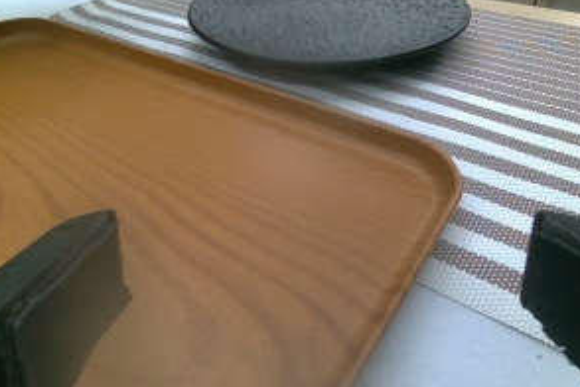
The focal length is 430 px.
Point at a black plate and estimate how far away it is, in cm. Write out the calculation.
Pixel: (308, 14)
Opposite edges: (188, 14), (470, 14)
Span in pixels = 470 - 188 = 282 px
True span: about 20.4 cm
Distance = focal length * true span / span in pixels = 430 * 20.4 / 282 = 31.1 cm
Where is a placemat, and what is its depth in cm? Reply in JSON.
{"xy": [527, 97], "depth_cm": 25.8}
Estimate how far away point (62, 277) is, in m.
0.07
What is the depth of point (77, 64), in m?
0.30
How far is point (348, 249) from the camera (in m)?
0.17
